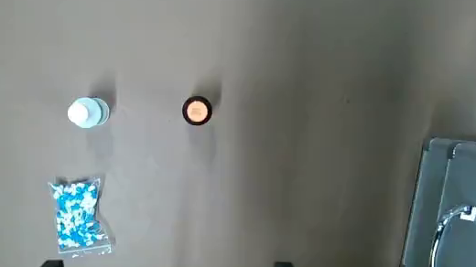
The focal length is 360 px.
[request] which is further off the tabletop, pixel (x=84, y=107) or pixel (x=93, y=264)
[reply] pixel (x=84, y=107)
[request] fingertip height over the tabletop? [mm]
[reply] 454
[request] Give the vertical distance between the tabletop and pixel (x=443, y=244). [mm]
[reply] 178
